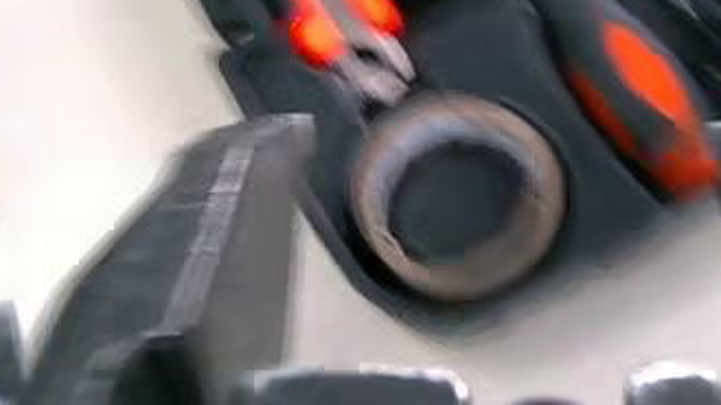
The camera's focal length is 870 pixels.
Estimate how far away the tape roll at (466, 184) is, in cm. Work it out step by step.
Real size ≈ 5.1 cm
Edge pixels: (386, 265), (529, 123)
Size in the image = √((529 − 386)² + (265 − 123)²) = 202 px
Distance = focal length × real size / size in the image = 870 × 5.1 / 202 = 22.0 cm
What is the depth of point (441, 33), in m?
0.245
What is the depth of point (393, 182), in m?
0.223
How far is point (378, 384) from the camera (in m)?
0.060
